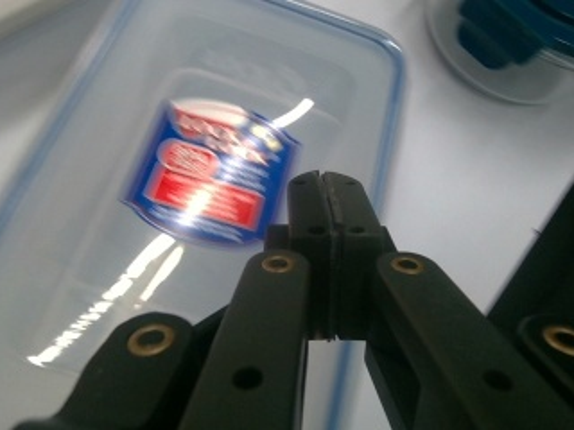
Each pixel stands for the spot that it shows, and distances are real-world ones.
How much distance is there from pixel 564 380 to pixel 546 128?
0.891ft

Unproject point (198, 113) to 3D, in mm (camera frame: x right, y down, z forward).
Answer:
(-50, -58, 222)

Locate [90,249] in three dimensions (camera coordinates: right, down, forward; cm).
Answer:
(-9.3, 1.7, 18.6)

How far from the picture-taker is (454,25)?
0.910 ft

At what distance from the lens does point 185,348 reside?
0.060 metres

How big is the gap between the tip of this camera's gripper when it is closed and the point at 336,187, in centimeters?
1.2

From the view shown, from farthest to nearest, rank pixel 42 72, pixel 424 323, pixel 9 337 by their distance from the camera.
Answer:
pixel 42 72 → pixel 9 337 → pixel 424 323

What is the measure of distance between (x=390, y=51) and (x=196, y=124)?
0.474 ft

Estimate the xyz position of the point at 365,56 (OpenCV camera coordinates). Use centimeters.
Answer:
(5.2, -10.6, 26.0)

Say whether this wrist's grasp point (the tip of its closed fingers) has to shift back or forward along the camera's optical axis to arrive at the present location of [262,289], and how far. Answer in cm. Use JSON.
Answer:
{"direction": "back", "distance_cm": 3.9}

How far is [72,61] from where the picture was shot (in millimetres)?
219

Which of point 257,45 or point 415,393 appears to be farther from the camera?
point 257,45

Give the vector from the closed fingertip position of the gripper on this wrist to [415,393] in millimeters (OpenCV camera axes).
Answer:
(10, 29, -45)

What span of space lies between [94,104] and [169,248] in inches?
3.61

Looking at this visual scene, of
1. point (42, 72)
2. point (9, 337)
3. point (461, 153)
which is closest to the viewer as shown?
point (9, 337)

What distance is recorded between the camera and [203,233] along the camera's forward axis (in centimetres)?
19.8

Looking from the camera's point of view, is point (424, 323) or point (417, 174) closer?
point (424, 323)

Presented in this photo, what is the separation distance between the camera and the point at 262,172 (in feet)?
0.710

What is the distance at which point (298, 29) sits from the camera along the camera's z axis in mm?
257

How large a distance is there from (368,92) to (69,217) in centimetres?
18.7

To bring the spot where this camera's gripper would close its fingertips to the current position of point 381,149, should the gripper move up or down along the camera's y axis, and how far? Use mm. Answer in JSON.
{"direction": "up", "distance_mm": 42}

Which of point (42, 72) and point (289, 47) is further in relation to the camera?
point (289, 47)

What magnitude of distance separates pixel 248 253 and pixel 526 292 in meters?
0.161

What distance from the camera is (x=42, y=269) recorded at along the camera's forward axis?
17.9 cm

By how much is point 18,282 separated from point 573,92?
14.68 inches

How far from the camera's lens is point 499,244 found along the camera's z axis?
0.228 meters

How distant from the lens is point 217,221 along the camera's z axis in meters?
0.202
